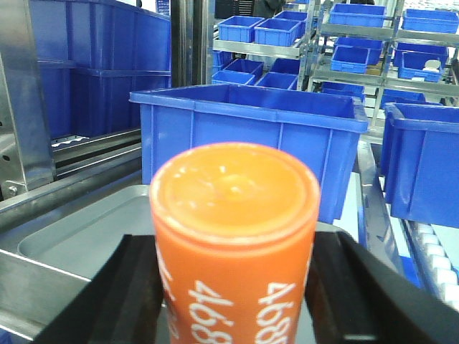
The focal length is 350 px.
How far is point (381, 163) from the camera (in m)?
0.771
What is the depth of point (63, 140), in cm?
86.5
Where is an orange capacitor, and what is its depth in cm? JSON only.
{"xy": [234, 214], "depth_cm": 8.4}
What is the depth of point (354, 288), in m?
0.089
